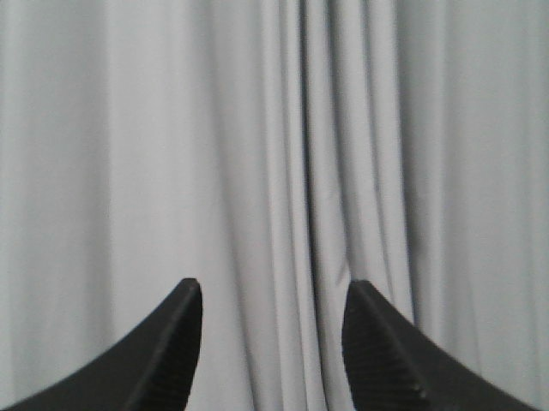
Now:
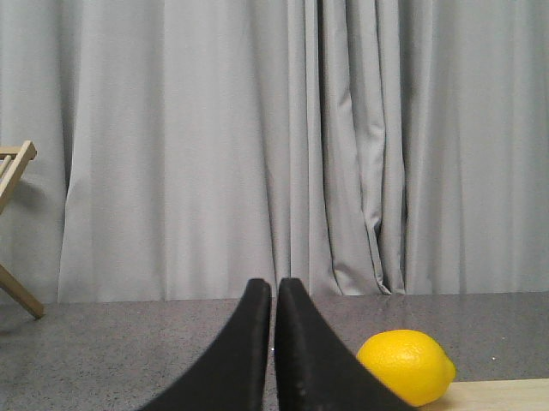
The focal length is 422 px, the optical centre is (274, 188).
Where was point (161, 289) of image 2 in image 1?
out of view
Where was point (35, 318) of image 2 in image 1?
out of view
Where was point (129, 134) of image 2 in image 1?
[77, 355]
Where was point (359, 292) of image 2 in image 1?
out of view
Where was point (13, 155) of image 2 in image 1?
out of view
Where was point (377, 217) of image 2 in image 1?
out of view
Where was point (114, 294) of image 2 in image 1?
out of view
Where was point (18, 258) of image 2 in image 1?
out of view
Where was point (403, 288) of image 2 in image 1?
out of view
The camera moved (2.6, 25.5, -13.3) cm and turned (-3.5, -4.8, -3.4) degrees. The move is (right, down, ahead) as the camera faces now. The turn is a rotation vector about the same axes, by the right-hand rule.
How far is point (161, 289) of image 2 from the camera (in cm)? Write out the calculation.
In image 1: out of view, so can't triangulate
Depth ≈ 74.6 cm
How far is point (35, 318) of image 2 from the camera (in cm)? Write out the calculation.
In image 1: out of view, so can't triangulate
Depth ≈ 64.9 cm
